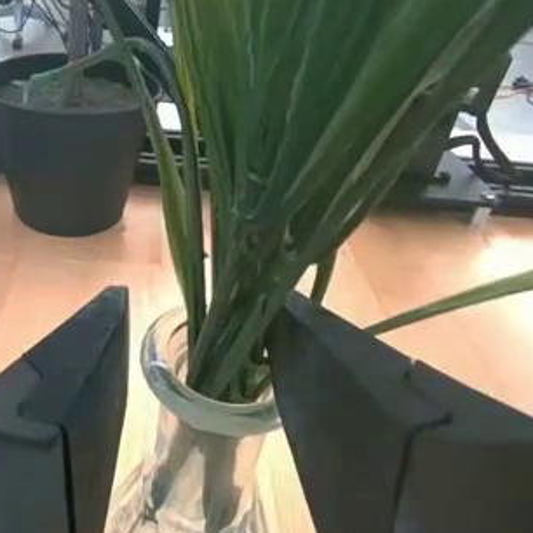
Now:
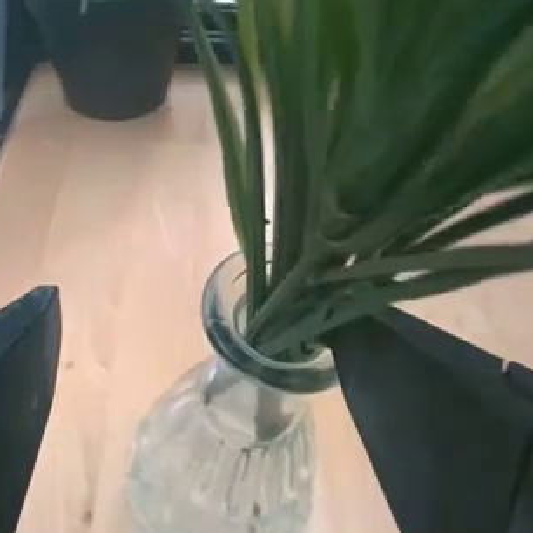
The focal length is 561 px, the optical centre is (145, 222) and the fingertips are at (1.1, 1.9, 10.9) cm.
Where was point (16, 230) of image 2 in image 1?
out of view
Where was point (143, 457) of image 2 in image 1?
out of view
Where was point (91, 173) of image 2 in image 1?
[38, 289]
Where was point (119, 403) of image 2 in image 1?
out of view
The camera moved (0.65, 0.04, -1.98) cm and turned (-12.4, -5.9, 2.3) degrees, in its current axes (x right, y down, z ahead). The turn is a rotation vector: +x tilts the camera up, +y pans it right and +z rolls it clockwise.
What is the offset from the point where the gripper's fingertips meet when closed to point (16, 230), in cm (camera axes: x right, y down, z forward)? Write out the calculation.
In image 1: out of view, so can't triangulate
Depth ≈ 33.1 cm
Right of the camera = (x − centre x) × depth / focal length = (16 − 145) × 33.1 / 561 = -7.6 cm
Down from the camera = (y − centre y) × depth / focal length = (230 − 222) × 33.1 / 561 = 0.5 cm
Offset = (right, down, depth) − fingertips = (-7.6, 0.5, 33.1) − (1.1, 1.9, 10.9) = (-8.7, -1.4, 22.2) cm
Between the fingers? no
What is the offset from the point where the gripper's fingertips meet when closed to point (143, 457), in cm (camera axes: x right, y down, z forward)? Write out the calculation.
In image 1: out of view, so can't triangulate
Depth ≈ 22.6 cm
Right of the camera = (x − centre x) × depth / focal length = (143 − 145) × 22.6 / 561 = -0.1 cm
Down from the camera = (y − centre y) × depth / focal length = (457 − 222) × 22.6 / 561 = 9.5 cm
Offset = (right, down, depth) − fingertips = (-0.1, 9.5, 22.6) − (1.1, 1.9, 10.9) = (-1.2, 7.6, 11.7) cm
Between the fingers? no
